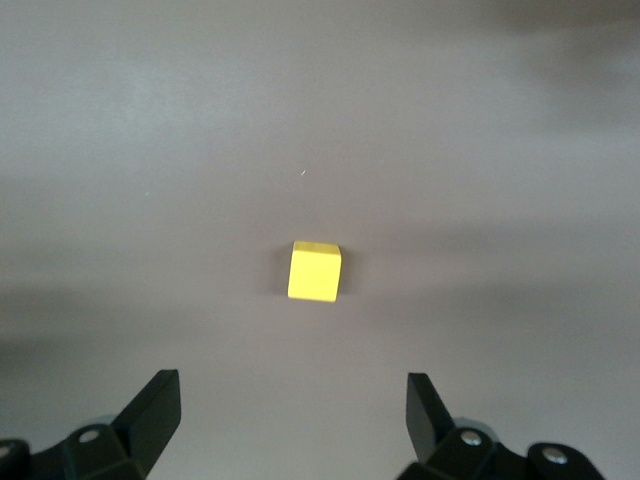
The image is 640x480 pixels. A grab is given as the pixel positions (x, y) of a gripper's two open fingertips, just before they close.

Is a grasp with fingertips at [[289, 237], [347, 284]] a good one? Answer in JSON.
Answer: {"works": true}

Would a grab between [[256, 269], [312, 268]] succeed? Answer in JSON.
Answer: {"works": false, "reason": "finger_hits_object"}

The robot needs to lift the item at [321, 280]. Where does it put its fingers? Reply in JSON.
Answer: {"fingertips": [[282, 264], [347, 271]]}

